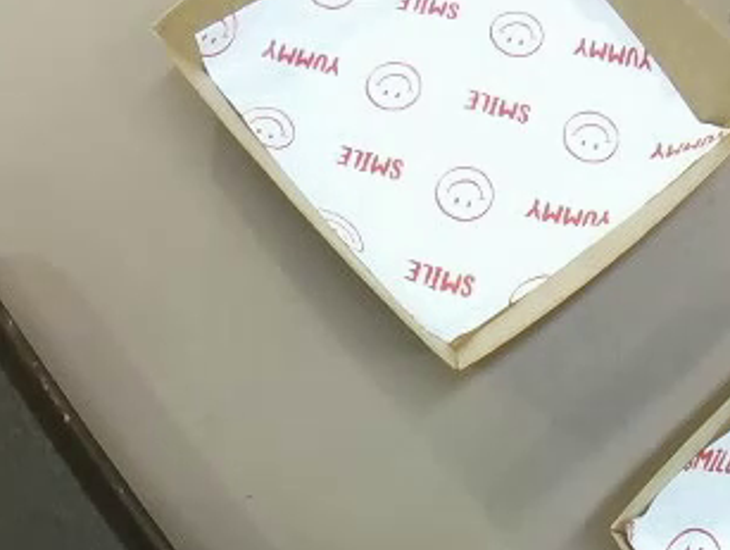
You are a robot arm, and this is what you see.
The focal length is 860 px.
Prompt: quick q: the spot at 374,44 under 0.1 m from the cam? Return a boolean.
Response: false

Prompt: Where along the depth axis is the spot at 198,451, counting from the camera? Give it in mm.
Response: 246

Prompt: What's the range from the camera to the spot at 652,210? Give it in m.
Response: 0.253

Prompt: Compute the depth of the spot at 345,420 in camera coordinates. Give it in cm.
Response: 24.5

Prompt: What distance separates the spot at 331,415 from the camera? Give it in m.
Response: 0.246

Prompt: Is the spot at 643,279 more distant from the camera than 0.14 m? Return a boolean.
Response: true

